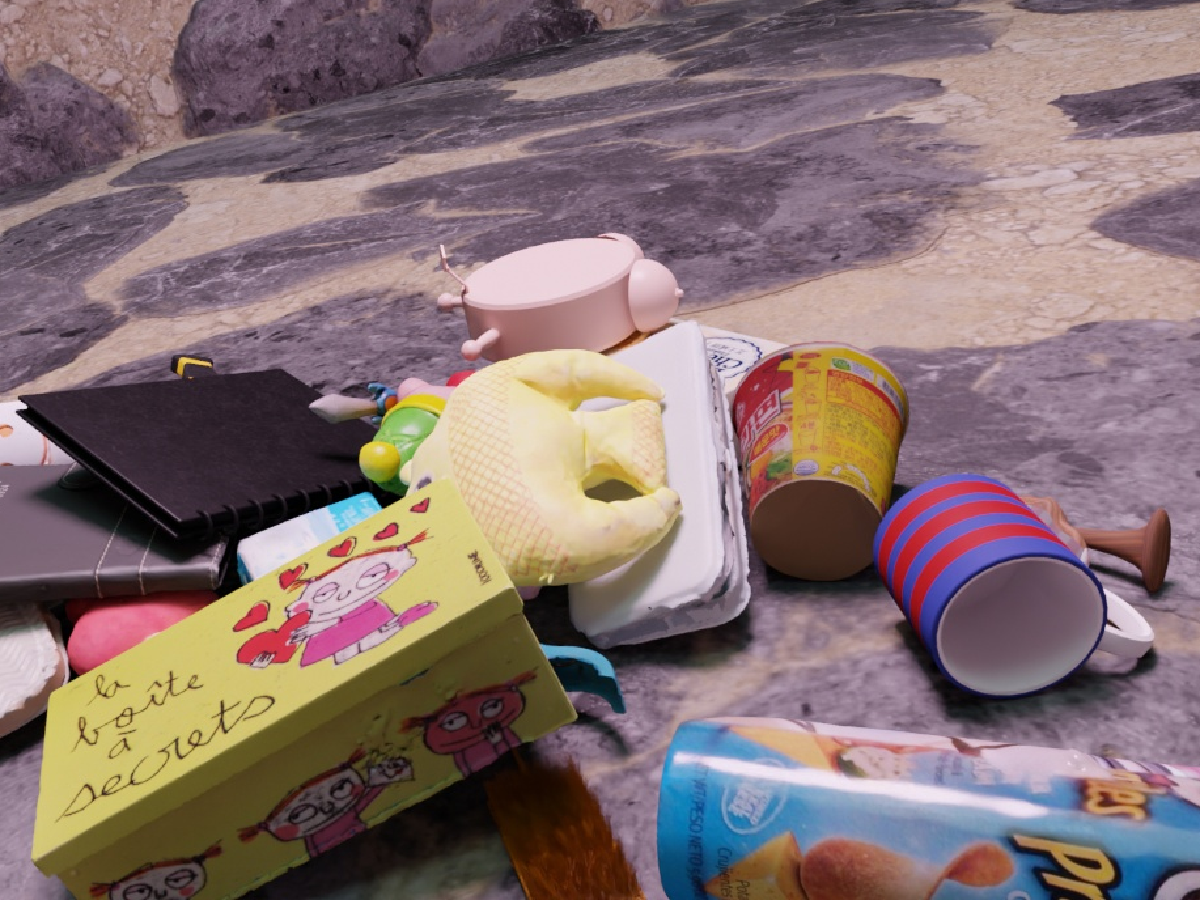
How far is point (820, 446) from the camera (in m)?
0.616
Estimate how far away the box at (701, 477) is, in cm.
67.7
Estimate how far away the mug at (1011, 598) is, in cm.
55.1
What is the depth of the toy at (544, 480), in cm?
65.4
